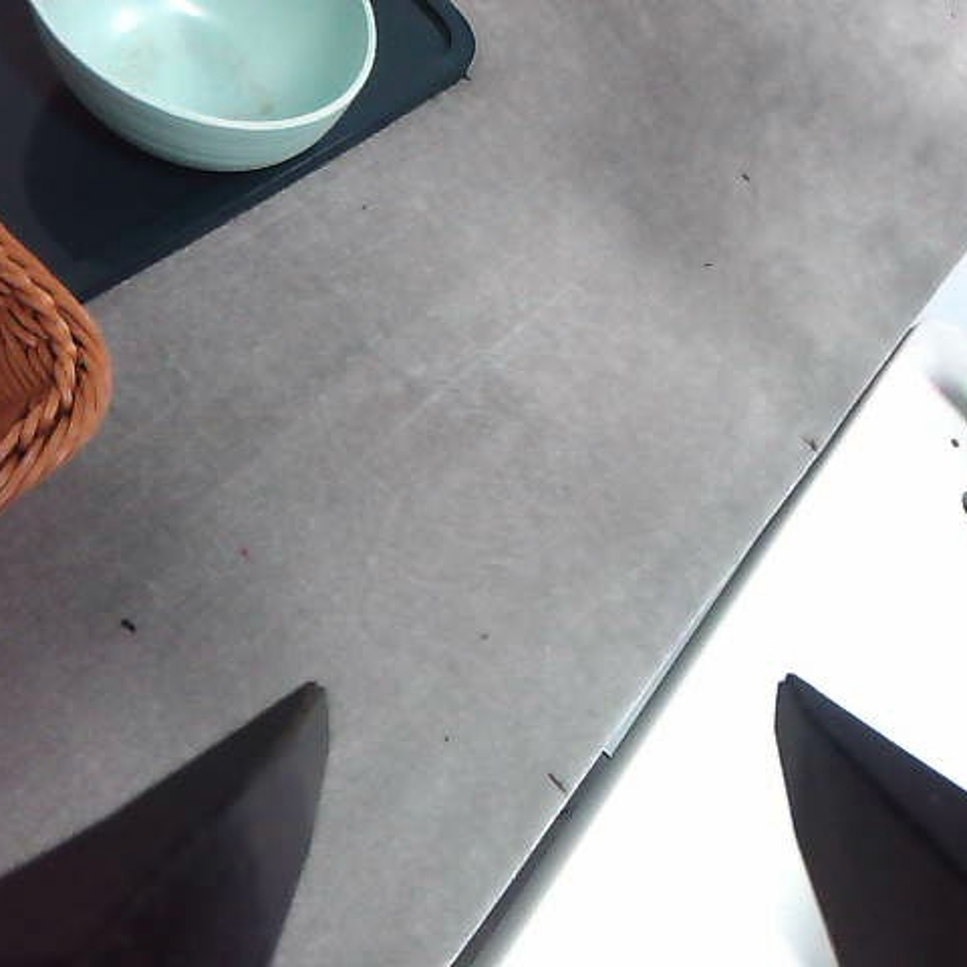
Q: If I want the fingers aimed exactly at the basket located at (1, 357), how do I shift them without going forward?
A: 162 mm to the left, then 12 mm up
Q: How far to the side of the end effector does the bowl located at (220, 85) lie?
A: 139 mm to the left
Q: I need the approach-axis distance from the fingertips to the basket located at (1, 357).
A: 158 mm
Q: Compute the distance along the gripper's forward axis from the finger tips to the bowl located at (220, 85).
A: 307 mm
